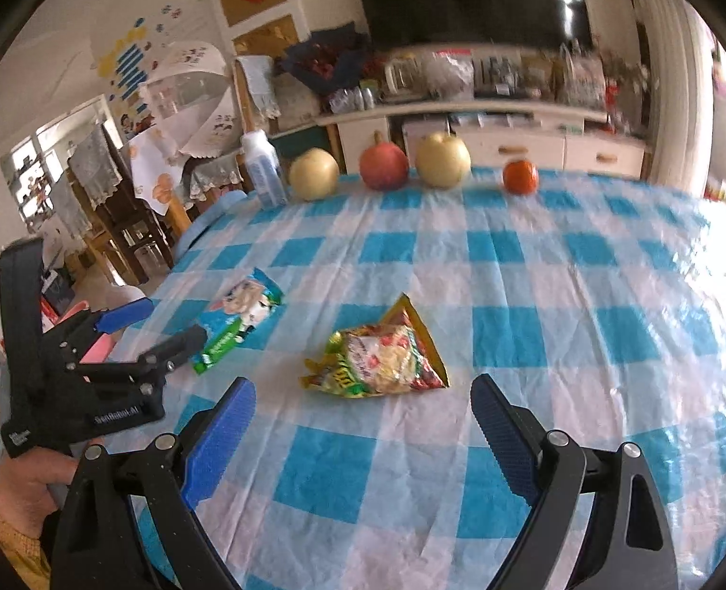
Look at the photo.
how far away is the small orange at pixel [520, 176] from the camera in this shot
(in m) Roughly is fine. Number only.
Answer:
0.32
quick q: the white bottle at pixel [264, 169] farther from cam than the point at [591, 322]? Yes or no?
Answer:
yes
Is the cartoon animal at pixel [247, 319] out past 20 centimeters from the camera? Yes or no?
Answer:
yes
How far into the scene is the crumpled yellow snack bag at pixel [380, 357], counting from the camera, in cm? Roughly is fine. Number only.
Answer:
18
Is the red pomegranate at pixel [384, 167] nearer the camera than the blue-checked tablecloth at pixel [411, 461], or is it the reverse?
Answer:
blue-checked tablecloth
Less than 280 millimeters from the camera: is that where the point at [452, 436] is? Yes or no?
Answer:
yes
